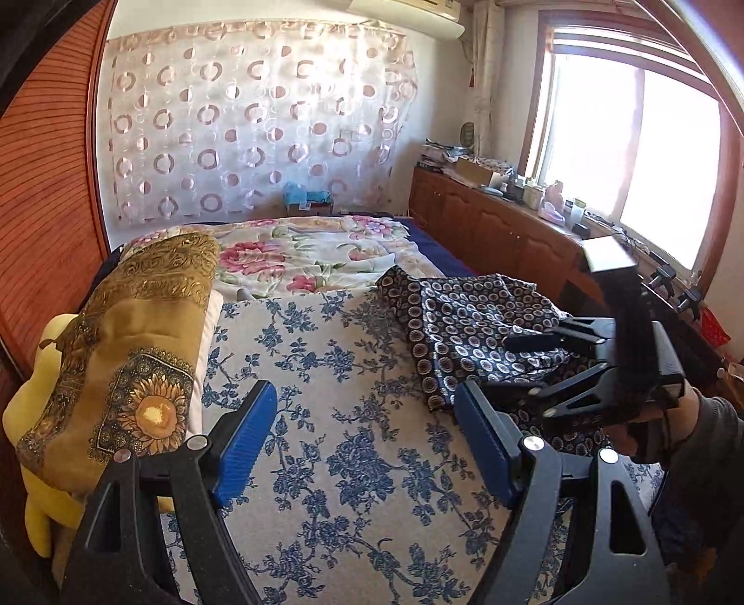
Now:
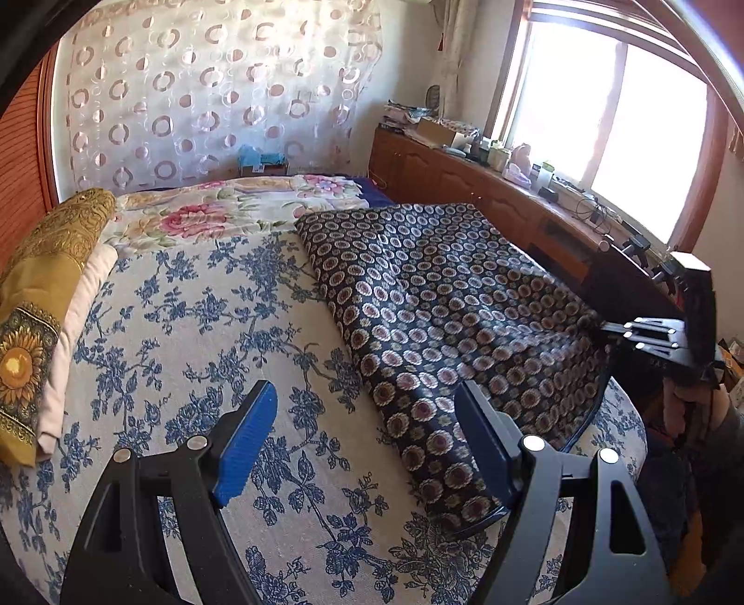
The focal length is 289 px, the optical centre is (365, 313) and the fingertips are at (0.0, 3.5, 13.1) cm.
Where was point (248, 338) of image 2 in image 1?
[382, 385]
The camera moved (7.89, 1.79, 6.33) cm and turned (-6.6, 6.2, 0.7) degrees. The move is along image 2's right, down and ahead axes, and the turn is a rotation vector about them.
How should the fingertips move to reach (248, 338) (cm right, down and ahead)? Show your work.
In image 1: (382, 385)
Lens distortion: too large to triangulate
Depth ≈ 21.2 cm
Right of the camera ≈ -9.1 cm
Down from the camera ≈ 1.9 cm
From the fingertips = (right, down, depth) - fingertips = (-9.1, 1.9, 21.2) - (0.0, 3.5, 13.1) = (-9.1, -1.6, 8.1) cm
Between the fingers? no
